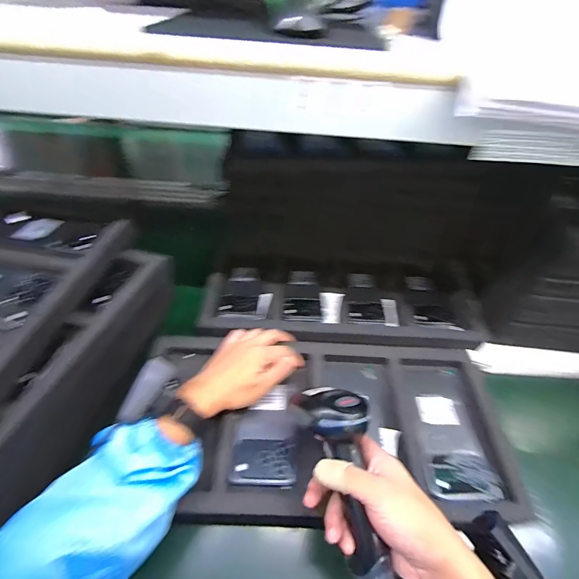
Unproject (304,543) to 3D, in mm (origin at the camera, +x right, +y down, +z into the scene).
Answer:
(20, 336, 413)

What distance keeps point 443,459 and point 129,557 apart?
1.177 ft

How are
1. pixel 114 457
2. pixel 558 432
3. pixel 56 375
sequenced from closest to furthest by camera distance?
pixel 114 457
pixel 56 375
pixel 558 432

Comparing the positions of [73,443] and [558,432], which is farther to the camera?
[558,432]

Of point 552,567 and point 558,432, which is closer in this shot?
point 552,567

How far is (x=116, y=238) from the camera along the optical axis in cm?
45.3

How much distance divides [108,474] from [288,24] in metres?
0.478

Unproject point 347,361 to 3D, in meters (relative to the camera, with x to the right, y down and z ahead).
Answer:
(0.086, 0.108, 0.467)

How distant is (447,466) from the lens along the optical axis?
15.24 inches

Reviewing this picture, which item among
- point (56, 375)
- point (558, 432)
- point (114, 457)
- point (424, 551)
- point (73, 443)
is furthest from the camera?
point (558, 432)

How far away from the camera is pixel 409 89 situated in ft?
0.922

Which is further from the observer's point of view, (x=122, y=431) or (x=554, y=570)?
(x=554, y=570)

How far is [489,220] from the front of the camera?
690 mm

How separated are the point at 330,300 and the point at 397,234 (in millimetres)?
358

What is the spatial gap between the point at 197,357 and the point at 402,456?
0.326 meters

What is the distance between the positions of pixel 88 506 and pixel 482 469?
17.01 inches

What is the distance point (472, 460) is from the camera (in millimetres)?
393

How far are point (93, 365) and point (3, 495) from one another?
140mm

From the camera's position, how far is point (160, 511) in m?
0.295

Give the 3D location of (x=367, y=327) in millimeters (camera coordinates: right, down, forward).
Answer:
(134, 66, 537)

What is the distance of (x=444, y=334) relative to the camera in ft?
1.705

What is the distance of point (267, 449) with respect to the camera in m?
0.389

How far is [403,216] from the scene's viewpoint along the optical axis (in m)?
0.804
